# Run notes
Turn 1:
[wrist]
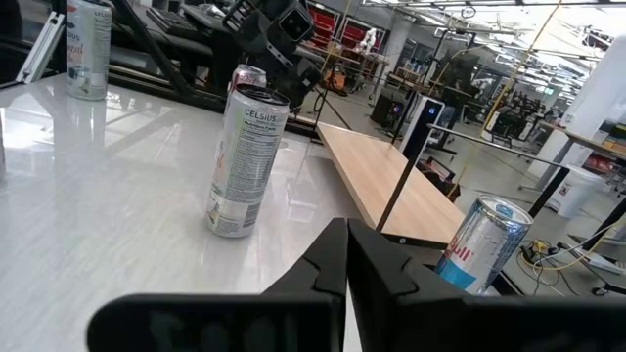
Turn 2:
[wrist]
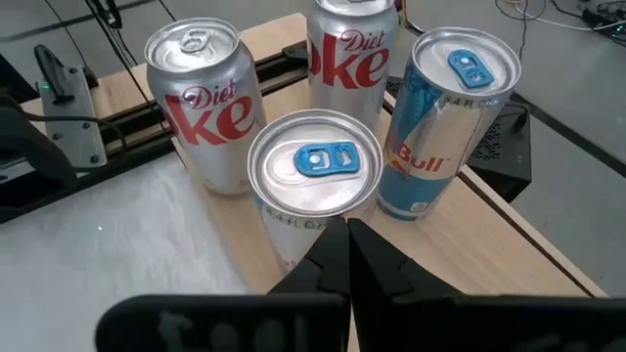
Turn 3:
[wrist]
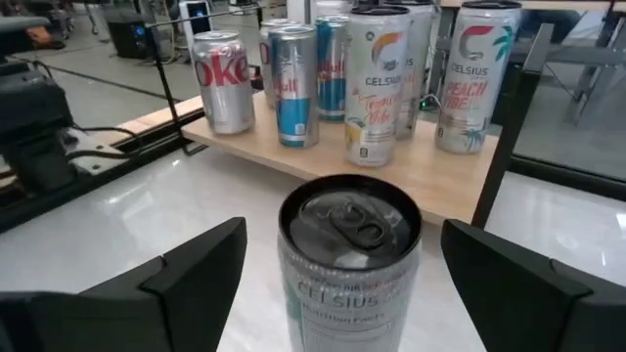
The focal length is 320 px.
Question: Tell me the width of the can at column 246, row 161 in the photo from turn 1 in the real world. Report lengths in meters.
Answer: Around 0.058m

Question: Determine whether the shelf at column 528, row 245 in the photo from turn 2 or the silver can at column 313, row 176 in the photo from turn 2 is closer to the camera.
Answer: The silver can

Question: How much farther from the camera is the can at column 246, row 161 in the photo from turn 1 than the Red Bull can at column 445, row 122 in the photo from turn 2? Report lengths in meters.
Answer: 0.143m

